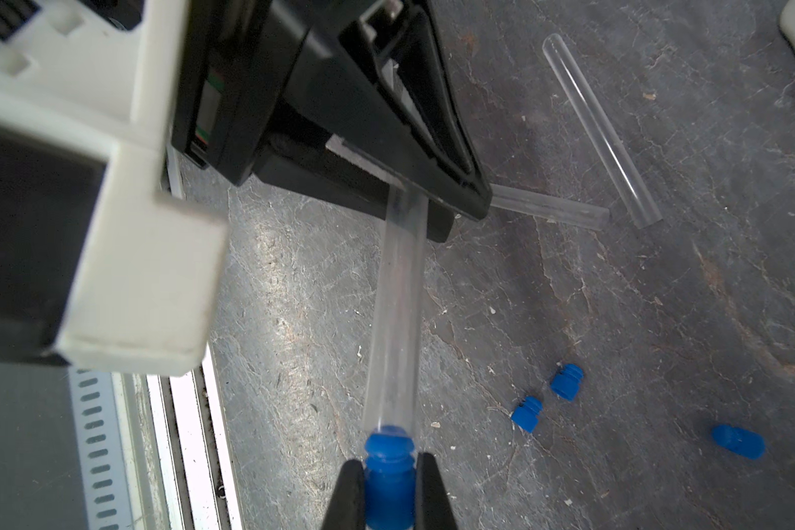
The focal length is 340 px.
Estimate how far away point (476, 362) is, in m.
0.25
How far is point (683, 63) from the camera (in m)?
0.25
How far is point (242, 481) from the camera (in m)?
0.26
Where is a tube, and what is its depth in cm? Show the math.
Position in the image: (644, 211)
Opposite edges: (550, 35), (650, 224)
Size in pixels = √((650 - 550)² + (224 - 35)²) = 214 px
Actual size ≈ 15.5 cm
Distance = focal length × actual size / size in pixels = 340 × 15.5 / 214 = 24.6 cm
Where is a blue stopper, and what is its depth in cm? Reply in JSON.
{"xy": [742, 441], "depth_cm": 21.7}
